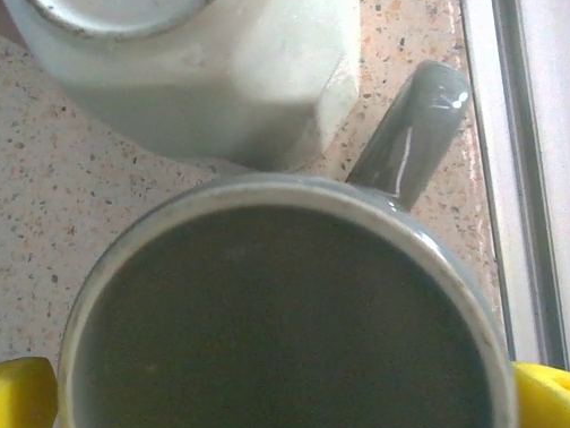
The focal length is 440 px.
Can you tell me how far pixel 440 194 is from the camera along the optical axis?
0.173 m

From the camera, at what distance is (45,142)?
7.58 inches

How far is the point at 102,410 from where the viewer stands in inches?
2.97

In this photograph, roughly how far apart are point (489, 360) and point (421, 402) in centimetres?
1.3

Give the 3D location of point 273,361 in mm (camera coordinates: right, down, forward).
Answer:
(-2, 25, 75)

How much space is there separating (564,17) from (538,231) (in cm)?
7.8

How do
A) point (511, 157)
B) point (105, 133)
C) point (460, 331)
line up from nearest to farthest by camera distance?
point (460, 331) < point (511, 157) < point (105, 133)

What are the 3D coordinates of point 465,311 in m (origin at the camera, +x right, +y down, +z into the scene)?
(0.027, 0.014, 0.065)

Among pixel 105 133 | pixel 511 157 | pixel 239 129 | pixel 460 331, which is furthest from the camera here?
pixel 105 133

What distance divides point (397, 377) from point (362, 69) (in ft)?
0.434

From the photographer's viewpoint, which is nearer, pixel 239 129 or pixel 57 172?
pixel 239 129

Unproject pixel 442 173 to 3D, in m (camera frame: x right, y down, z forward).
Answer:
(0.061, -0.015, 0.172)

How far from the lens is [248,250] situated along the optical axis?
0.235 feet

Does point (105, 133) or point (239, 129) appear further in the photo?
point (105, 133)

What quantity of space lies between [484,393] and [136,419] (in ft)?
0.193

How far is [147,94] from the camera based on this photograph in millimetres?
75

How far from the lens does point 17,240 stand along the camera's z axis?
0.197 m

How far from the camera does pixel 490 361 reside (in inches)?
2.61

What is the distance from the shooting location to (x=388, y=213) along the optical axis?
66 mm

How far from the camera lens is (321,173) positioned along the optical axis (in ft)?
0.584

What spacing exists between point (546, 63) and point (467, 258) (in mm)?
77

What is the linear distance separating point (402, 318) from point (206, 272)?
33 millimetres

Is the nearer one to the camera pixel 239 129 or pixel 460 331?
pixel 460 331
